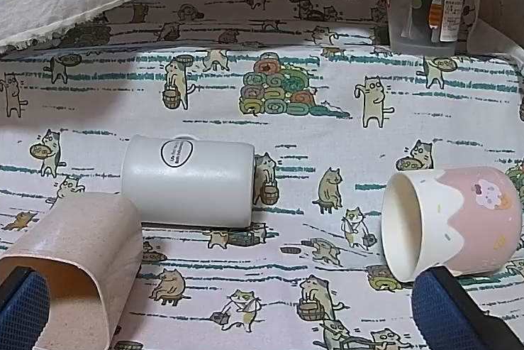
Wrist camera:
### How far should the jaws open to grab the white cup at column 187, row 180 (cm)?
10.8 centimetres

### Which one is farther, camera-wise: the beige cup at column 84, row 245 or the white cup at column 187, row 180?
the white cup

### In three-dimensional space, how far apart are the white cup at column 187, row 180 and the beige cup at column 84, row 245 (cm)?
13.3 centimetres

